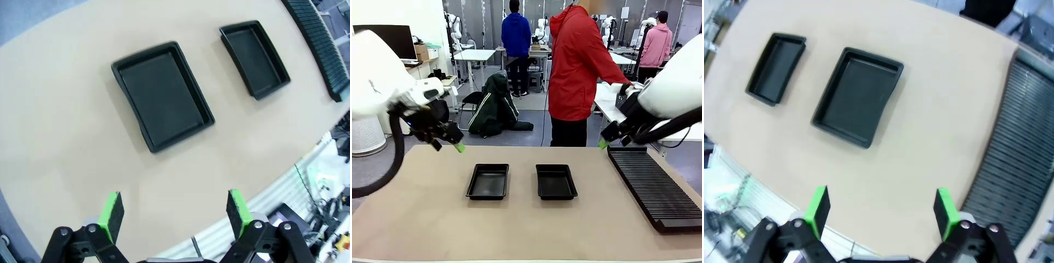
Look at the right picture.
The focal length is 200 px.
Taking depth into account, the trays at (776, 69) and the rack at (1015, 148) are 609 millimetres apart.
The distance between the camera and the rack at (1015, 148) comes out to 331 millimetres.
Between the trays at (776, 69) and pixel (899, 70), the one more in the foreground is pixel (899, 70).
Pixel (823, 96) is at a depth of 399 millimetres.
Measured point to point, pixel (867, 24) and pixel (899, 70) are 167 millimetres apart.
